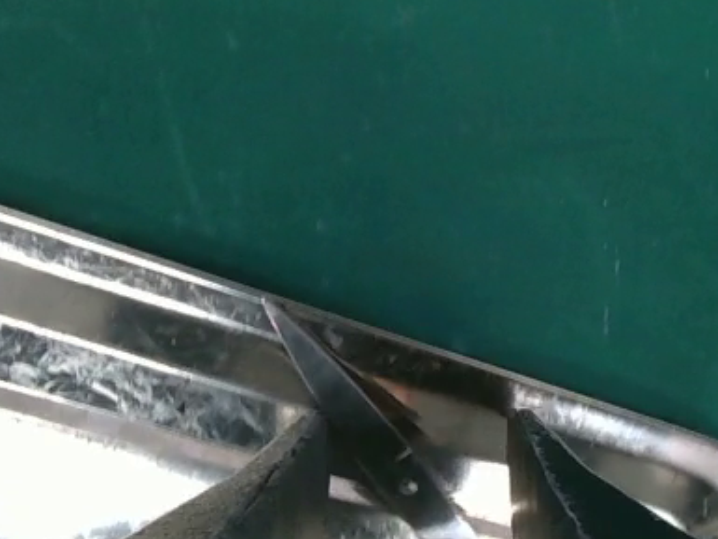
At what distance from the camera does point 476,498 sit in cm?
15.5

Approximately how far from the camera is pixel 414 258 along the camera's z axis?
14.8 cm

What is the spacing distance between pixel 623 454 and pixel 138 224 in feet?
0.370

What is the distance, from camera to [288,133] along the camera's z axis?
144 mm

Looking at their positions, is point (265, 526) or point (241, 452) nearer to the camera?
point (265, 526)

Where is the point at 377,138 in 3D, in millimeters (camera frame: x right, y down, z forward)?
(4, -25, 145)

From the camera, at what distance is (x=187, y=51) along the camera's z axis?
5.55 inches

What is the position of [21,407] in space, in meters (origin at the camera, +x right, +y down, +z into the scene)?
(-0.064, 0.027, 0.148)

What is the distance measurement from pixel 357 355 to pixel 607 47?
8.1 centimetres

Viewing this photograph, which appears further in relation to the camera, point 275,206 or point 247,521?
point 275,206

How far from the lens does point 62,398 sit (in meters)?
0.148

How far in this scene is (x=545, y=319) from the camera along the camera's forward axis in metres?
0.151

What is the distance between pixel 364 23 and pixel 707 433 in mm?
116

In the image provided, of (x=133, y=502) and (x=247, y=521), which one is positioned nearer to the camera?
(x=247, y=521)

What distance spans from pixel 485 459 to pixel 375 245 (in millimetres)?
52

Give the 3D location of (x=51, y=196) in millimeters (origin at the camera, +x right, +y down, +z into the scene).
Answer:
(-56, -13, 143)

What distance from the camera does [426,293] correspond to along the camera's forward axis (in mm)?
149

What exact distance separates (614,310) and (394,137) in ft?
0.195

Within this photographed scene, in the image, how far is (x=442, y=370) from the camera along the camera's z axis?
15.1 cm

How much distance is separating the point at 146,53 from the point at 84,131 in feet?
0.060

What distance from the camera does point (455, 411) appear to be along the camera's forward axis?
0.153 metres
